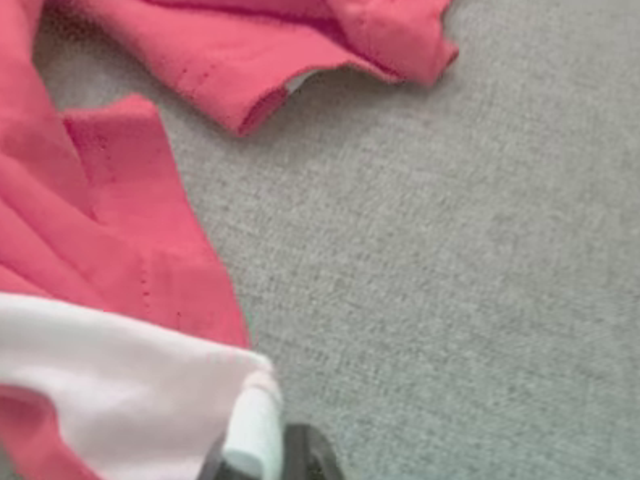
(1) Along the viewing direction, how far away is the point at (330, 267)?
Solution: 0.15 metres
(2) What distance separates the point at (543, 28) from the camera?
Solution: 0.24 metres
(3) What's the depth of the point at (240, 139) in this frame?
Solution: 0.18 metres
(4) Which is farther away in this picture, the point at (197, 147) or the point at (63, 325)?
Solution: The point at (197, 147)
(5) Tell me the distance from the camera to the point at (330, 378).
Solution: 0.13 metres
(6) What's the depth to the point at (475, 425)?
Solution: 0.13 metres
